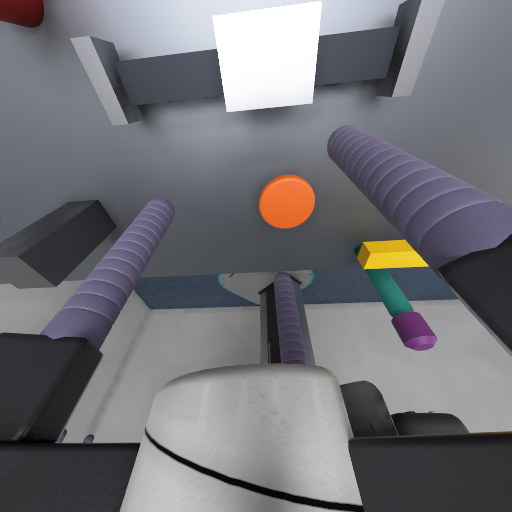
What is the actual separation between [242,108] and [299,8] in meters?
0.064

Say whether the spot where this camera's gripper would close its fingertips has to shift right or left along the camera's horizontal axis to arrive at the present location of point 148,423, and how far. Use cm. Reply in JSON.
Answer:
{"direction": "left", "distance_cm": 2.7}

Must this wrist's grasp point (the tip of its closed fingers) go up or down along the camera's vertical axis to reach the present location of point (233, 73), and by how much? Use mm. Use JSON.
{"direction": "up", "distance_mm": 109}

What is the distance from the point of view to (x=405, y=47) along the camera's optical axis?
147mm

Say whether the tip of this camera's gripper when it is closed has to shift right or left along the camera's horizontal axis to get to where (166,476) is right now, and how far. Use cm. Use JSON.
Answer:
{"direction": "left", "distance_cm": 1.8}

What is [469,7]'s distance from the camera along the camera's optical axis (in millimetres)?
163

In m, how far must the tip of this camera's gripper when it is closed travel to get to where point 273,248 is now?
0.213

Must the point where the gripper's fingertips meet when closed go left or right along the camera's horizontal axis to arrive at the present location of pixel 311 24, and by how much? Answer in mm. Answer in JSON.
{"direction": "right", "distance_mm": 34}

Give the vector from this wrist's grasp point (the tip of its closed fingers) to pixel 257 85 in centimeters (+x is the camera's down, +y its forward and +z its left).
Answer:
(-10.4, 0.6, 0.1)

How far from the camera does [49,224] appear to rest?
239 mm

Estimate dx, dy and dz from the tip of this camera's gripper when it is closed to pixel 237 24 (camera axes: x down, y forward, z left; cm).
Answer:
(-12.7, -1.4, 1.5)

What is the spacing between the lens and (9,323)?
2.880ft

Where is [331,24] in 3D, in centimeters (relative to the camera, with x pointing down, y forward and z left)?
(-21.0, 17.0, -6.9)

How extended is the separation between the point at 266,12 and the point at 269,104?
46 mm

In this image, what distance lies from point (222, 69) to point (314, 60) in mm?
67

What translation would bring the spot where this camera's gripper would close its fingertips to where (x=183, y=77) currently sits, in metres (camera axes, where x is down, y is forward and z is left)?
(-0.135, 0.032, 0.069)

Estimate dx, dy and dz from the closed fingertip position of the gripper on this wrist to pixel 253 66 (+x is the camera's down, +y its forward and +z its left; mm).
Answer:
(-112, -1, 4)

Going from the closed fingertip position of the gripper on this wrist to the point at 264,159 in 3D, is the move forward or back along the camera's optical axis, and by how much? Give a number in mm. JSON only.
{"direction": "forward", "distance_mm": 108}

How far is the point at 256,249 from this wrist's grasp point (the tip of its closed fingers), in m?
0.213

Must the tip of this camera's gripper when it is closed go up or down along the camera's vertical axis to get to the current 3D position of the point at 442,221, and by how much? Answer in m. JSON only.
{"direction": "down", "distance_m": 0.020}
